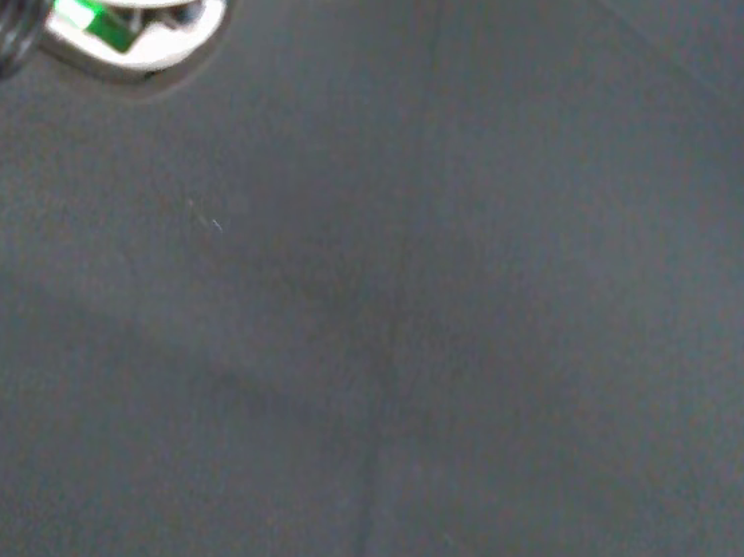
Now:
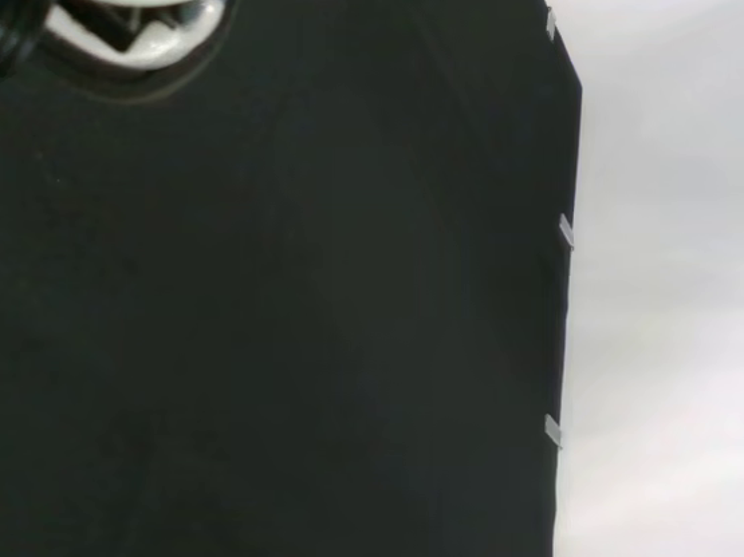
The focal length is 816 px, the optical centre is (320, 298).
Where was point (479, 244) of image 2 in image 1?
[711, 176]
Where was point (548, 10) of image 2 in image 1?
out of view
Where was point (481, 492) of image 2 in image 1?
out of view
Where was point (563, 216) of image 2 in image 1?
out of view
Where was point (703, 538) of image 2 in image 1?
out of view
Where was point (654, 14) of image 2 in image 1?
out of view
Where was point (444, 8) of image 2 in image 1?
out of view
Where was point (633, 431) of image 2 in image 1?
out of view
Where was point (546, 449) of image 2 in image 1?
out of view
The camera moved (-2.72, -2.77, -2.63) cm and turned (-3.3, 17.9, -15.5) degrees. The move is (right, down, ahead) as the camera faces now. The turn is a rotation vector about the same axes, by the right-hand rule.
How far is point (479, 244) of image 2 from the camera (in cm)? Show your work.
Match in image 1: (711, 176)
Lens distortion: small
Corrected for the turn = (711, 176) rotated by (3.3, -17.9, 15.5) degrees = (457, 209)
Parallax in y = 209 − 244 = -35 px
Pixels from centre = 209 − 298 = -89 px
Depth = (focal length × move down − pixels from centre × move ahead) ÷ parallax = (816 × (-2.77) − (-89) × (-2.63)) ÷ (-35) = (-2260.32 − 234.07) ÷ (-35) = -2494.39 ÷ (-35) = 71.3 cm
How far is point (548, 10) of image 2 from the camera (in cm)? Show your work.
Match in image 1: out of view, so can't triangulate
Estimated depth ≈ 98.0 cm
